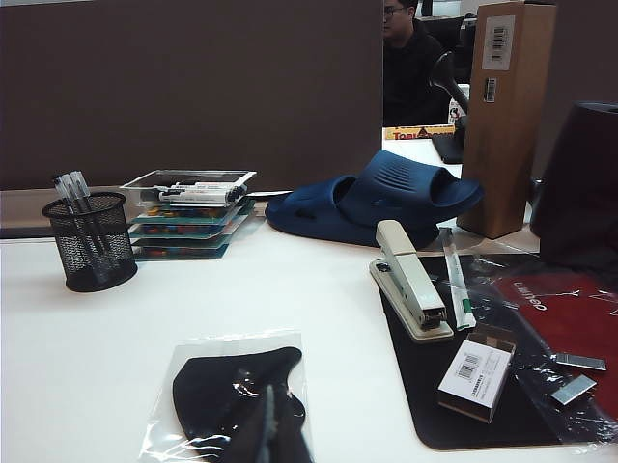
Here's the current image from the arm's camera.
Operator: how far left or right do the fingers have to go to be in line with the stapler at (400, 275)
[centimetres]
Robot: right by 9 centimeters
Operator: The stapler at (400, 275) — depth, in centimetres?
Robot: 44 centimeters
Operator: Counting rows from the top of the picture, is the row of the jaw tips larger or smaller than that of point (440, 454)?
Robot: smaller
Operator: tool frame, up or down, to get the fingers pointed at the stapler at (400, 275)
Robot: down
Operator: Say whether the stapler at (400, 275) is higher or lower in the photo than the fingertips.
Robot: higher
